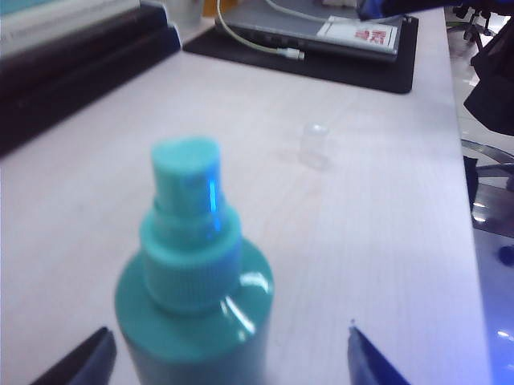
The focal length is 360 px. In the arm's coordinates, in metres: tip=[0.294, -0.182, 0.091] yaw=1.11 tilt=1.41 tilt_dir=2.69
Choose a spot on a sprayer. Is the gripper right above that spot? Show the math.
Sprayer: pixel (193, 297)
Going straight down, the gripper lands at: (228, 339)
Error right in the picture: about -0.008 m
Error up in the picture: about 0.003 m
Picture right, in the arm's axes = (cos(yaw), sin(yaw)) = (cos(1.11), sin(1.11)) = (0.445, 0.896)
Picture up, in the arm's axes = (-sin(yaw), cos(yaw)) = (-0.896, 0.445)
Move = error right * picture right + error up * picture up = -0.008 * (0.445, 0.896) + 0.003 * (-0.896, 0.445) = (-0.006, -0.006) m
Target = tip + move = (0.294, -0.182) + (-0.006, -0.006) = (0.288, -0.188) m
Length of the move = sqrt((-0.006)^2 + (-0.006)^2) = 0.008 m
Lined up (within 0.02 m)? 0.008 < 0.02, so yes
